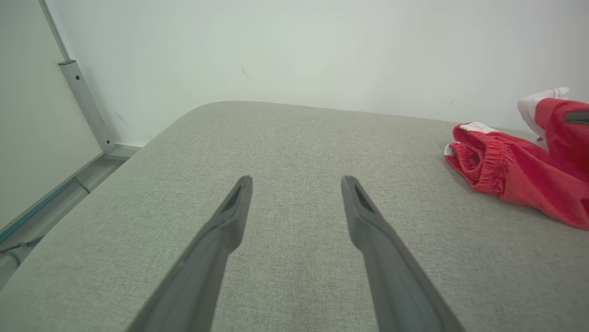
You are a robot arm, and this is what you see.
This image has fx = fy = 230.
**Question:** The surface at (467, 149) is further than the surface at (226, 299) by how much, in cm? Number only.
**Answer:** 10.0

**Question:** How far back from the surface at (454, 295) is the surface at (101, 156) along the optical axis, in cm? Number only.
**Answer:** 56.5

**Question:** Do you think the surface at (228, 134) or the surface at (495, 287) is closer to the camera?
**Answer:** surface at (495, 287)

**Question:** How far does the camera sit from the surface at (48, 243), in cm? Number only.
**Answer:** 20.5

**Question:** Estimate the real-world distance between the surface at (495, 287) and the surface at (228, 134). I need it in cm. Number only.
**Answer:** 35.0

